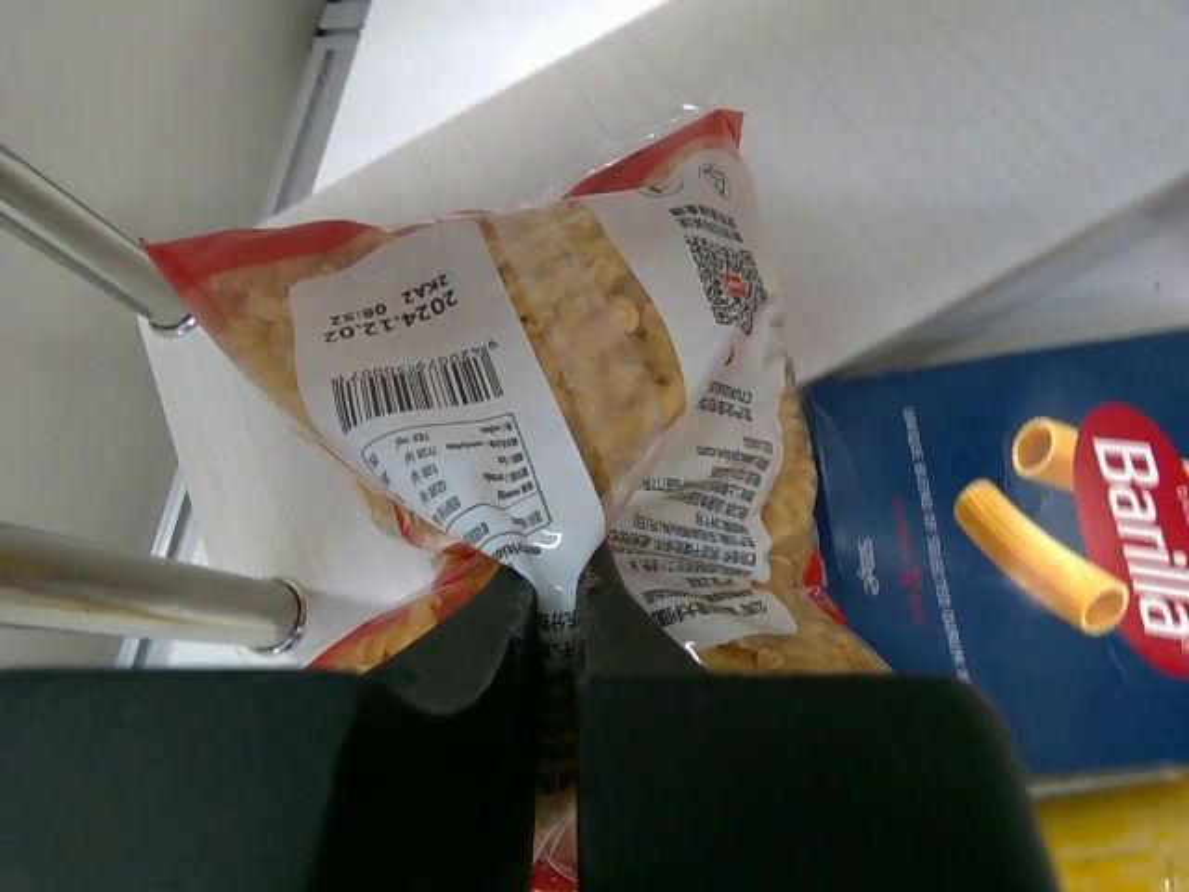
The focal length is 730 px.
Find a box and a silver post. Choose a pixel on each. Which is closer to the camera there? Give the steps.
Box: at (1006, 506), depth: about 24.5 cm
Silver post: at (60, 584), depth: about 18.0 cm
Compare the depths: 18.0 < 24.5
Closer to the camera: silver post
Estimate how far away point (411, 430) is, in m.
0.14
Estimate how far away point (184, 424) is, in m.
0.31
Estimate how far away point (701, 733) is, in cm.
3.2
